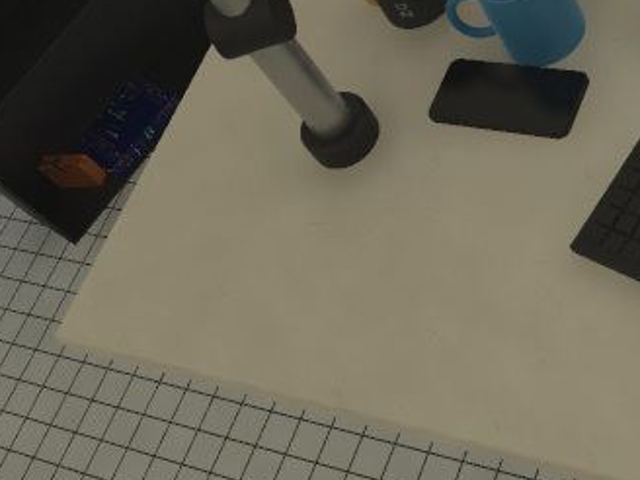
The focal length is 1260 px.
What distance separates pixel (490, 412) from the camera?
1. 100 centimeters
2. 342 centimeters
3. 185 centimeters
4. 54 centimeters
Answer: 1
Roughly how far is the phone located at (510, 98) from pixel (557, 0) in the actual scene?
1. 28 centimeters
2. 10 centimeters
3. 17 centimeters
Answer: 2
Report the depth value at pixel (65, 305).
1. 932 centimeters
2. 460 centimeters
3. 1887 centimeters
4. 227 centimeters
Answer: 4
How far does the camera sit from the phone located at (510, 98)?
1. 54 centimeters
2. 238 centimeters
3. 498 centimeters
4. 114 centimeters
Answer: 4
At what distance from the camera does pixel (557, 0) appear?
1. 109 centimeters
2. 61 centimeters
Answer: 1
